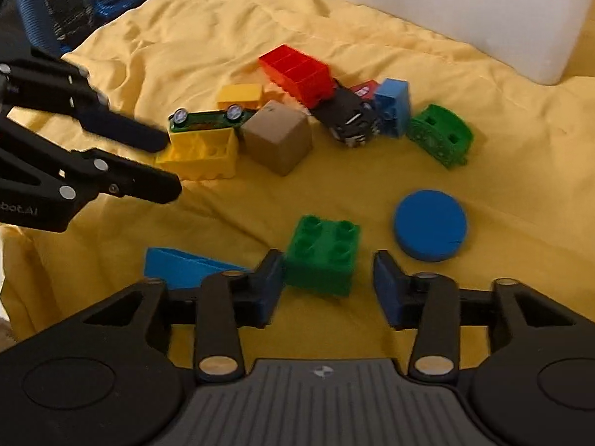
Q1. Using only one horizontal arrow key, which one, left or right, walks a crosshair from the green four-stud brick at x=324, y=253 onto the blue disc?
A1. right

Q2. A tight bounding box around the brown cube at x=277, y=137 must grow to also include the blue wedge. Which side edge has to be pushed outward, the left or right one?
A2. left

Q3. If the black toy truck were spun around to face directly toward the blue wedge, which side of the picture would it be facing, left or right?
A3. left

Q4. Which direction would be a mistaken instruction for sliding from the blue disc over to the green four-stud brick at x=324, y=253 in this image, left or right?
A4. right

Q5. Does reaching the blue wedge with the camera take a longer move than reaching the black toy truck?
A5. no

